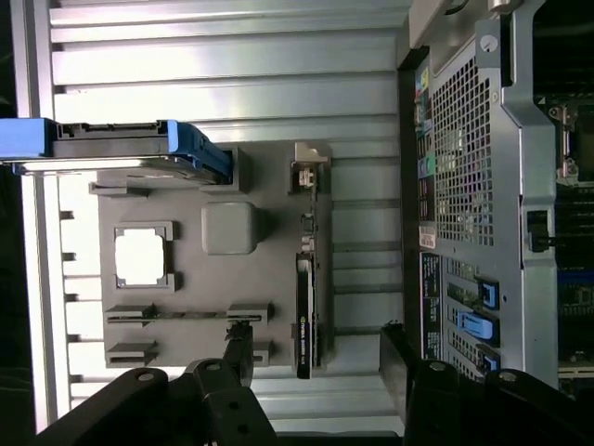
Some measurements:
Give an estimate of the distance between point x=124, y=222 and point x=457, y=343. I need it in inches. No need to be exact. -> around 12 inches
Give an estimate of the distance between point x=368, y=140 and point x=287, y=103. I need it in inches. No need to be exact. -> around 3 inches
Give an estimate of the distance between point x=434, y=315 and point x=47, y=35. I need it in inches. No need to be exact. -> around 18 inches
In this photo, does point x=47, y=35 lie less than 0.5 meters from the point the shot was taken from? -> yes
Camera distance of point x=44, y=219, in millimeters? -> around 350 millimeters
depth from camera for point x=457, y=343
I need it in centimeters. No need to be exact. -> around 30 centimeters
